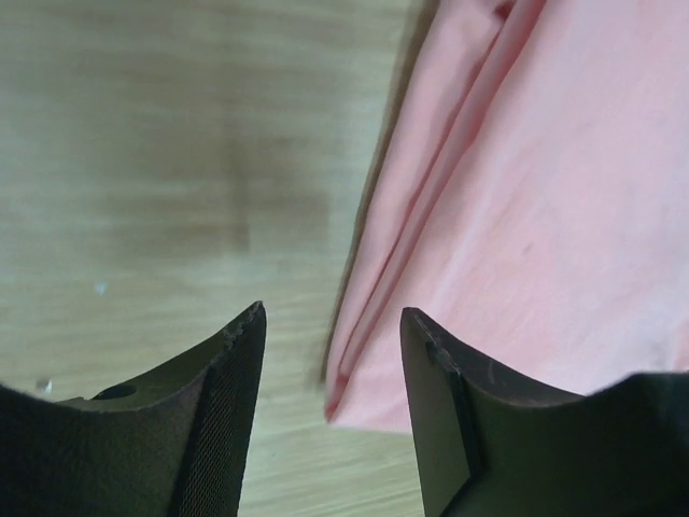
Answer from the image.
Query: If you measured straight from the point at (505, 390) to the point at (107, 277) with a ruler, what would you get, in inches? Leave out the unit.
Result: 5.8
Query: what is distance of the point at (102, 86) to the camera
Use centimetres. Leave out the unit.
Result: 12.9
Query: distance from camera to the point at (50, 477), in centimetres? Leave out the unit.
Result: 4.2
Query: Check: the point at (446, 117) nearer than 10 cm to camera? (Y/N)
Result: N
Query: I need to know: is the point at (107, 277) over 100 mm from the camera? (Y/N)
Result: Y
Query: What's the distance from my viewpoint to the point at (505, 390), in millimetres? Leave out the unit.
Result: 72
